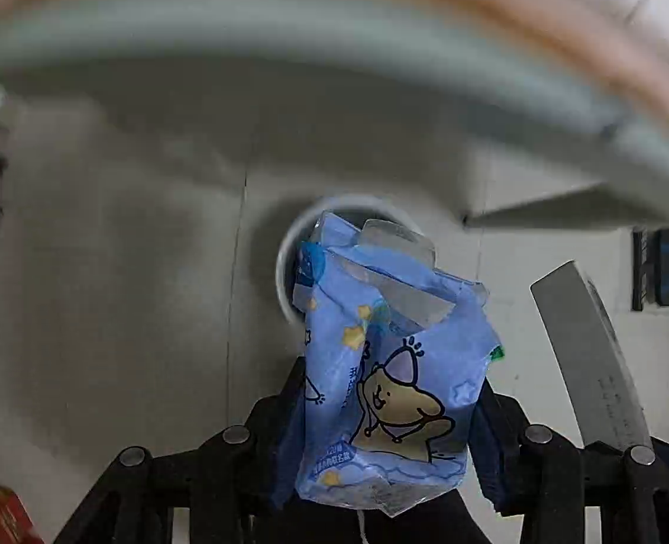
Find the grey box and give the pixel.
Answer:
(588, 359)

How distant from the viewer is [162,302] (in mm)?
787

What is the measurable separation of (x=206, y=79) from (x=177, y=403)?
0.791 metres

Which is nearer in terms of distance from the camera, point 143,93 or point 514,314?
point 143,93

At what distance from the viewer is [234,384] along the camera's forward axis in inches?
32.29

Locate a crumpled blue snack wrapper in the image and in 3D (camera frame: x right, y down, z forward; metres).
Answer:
[399,389], at (0.016, 0.030, 0.087)

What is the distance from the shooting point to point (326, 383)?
0.298 feet

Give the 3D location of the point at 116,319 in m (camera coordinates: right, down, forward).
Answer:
(-0.541, 0.115, 0.775)

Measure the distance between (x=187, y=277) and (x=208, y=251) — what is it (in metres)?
0.078

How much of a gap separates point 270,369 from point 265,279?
0.693ft

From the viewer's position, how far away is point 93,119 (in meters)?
0.736

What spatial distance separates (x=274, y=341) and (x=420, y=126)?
627mm

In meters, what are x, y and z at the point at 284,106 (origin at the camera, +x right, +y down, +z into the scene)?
(-0.129, -0.388, 0.795)

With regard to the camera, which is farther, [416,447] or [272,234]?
[272,234]

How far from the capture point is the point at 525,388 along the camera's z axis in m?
0.919

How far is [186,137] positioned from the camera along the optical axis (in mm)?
771

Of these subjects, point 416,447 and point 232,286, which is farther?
point 232,286

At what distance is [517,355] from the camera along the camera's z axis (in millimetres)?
906

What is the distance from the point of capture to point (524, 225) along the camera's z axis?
0.621 m

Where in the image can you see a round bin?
(283, 276)
